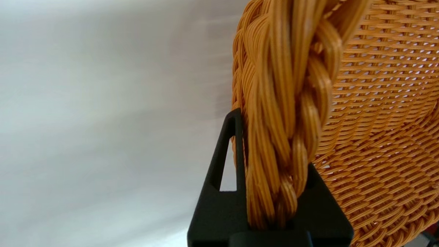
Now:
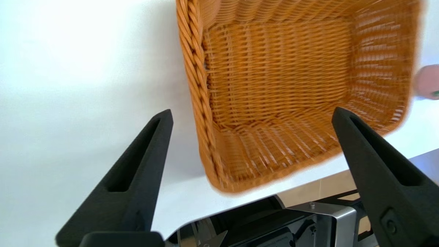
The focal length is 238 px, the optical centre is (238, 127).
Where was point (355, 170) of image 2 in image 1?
on the gripper
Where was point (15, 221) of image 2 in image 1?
out of view
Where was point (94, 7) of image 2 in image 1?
out of view
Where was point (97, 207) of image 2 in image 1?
on the gripper
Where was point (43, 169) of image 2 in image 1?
out of view
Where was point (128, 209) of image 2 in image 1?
on the gripper
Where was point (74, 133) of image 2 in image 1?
[25, 161]
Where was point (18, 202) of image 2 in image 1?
out of view
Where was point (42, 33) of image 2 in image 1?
out of view
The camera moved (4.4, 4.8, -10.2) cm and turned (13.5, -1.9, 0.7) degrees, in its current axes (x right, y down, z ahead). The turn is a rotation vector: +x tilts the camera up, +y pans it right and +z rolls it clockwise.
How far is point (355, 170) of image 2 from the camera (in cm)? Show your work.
Same point in image 1: it moves with the camera, so can't triangulate
Depth ~ 10.4 cm
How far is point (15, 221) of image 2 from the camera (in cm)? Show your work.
Same point in image 1: out of view, so can't triangulate
Depth ~ 23.1 cm
